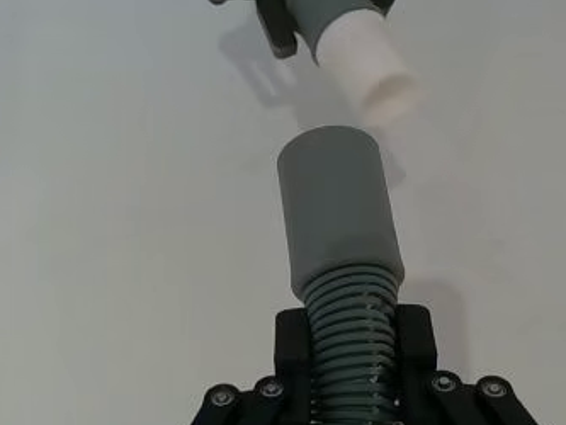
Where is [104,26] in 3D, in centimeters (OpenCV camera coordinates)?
(-10.0, -10.4, 39.1)

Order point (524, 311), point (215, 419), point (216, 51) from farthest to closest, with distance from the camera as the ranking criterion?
point (216, 51) > point (524, 311) > point (215, 419)

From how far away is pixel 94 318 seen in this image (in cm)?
28.4

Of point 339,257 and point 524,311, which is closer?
point 339,257

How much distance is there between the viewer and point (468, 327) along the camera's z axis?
270 millimetres

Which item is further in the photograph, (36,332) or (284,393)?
(36,332)

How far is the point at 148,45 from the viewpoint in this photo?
1.256 feet

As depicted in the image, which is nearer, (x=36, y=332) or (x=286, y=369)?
(x=286, y=369)

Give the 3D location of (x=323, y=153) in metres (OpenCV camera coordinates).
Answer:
(0.011, -0.015, 0.176)

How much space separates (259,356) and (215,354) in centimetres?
1.8

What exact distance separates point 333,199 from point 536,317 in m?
0.146

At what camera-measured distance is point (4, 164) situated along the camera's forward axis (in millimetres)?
335

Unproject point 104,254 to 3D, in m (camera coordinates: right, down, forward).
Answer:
(-0.079, 0.019, 0.302)

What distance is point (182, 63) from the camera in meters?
0.375

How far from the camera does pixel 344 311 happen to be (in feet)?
0.524

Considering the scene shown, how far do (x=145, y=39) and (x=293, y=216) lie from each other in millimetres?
245

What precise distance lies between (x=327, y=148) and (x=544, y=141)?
0.665ft

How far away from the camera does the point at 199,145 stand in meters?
0.342

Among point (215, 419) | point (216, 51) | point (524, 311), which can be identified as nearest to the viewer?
point (215, 419)

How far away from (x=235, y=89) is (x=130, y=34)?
7.2 centimetres

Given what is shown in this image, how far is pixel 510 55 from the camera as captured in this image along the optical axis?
38.0 centimetres

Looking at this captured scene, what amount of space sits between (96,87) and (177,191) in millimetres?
83

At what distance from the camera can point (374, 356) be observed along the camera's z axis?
15.5 centimetres
